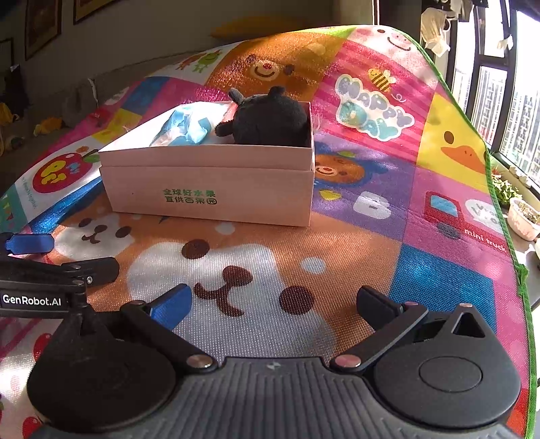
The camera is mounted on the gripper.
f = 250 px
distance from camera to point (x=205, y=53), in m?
0.422 m.
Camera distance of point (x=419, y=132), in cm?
36.0 cm.
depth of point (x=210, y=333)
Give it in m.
0.132 m.
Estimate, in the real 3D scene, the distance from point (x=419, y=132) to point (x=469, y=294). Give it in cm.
32.2 cm.
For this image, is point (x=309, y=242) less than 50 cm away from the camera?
Yes.
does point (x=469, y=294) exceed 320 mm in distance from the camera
No.
